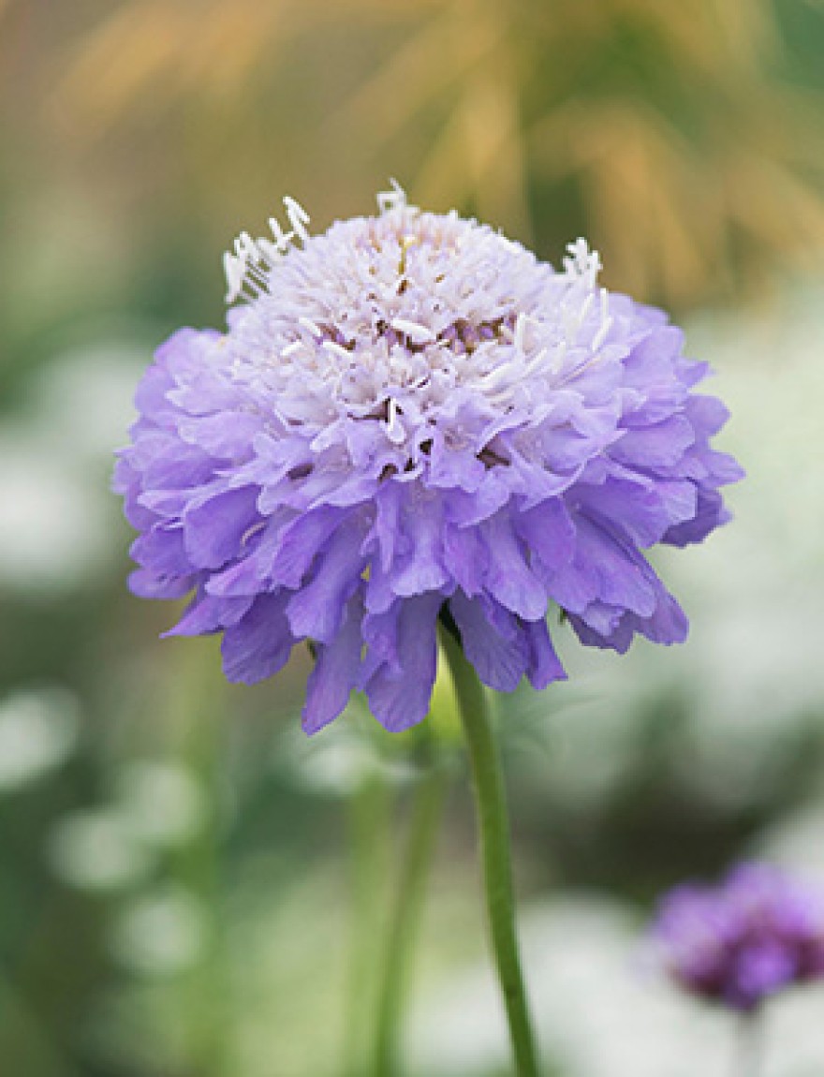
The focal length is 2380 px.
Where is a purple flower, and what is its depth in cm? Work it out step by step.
Location: (417, 459)
Edge pixels: (115, 476), (723, 454)
Apparent span = √((723 − 115)² + (476 − 454)²) = 608 px
Physical span ≈ 5.6 cm
Distance = focal length × physical span ÷ apparent span = 2380 × 5.6 ÷ 608 = 21.9 cm
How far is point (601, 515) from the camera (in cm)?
21.8
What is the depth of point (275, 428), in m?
0.22
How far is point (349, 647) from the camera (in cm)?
21.8
